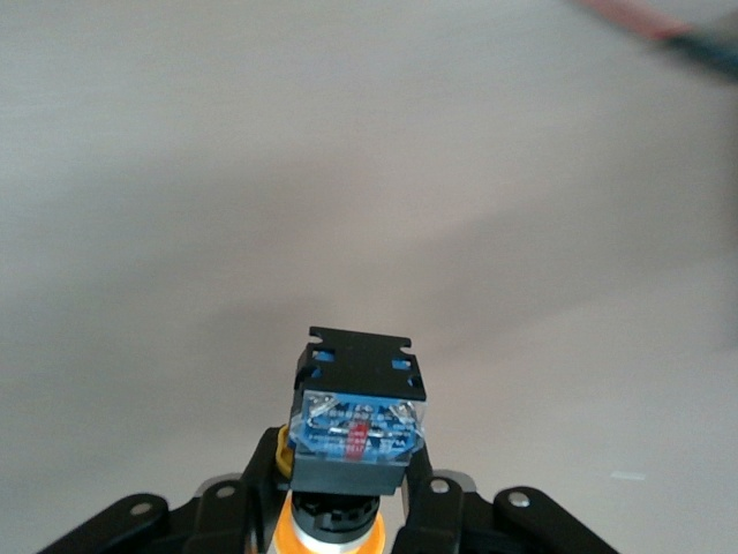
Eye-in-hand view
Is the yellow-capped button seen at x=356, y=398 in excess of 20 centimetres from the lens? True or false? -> false
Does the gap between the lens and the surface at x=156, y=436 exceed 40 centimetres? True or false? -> false
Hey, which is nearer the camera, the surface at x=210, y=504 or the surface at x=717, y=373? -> the surface at x=210, y=504
